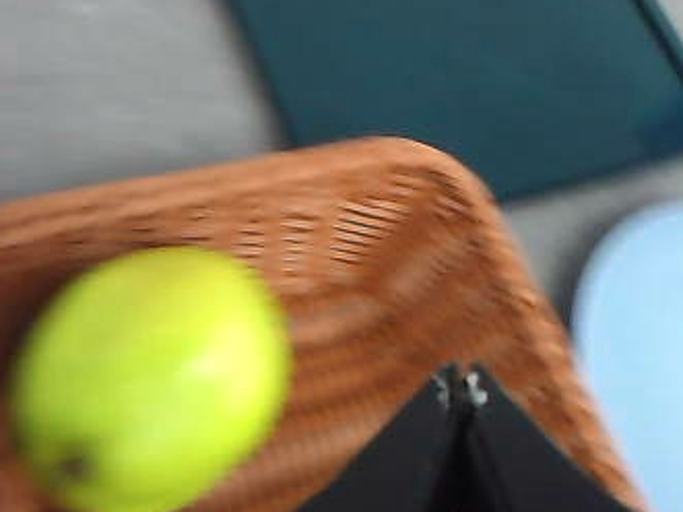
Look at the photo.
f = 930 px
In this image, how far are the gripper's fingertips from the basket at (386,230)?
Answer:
247 millimetres
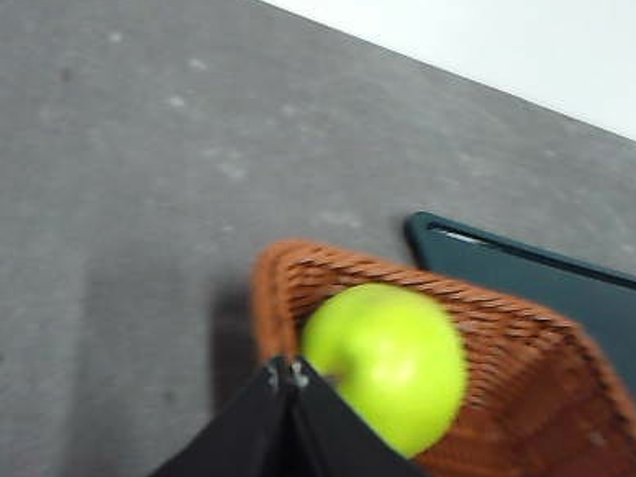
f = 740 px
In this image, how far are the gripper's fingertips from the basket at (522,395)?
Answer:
298 millimetres
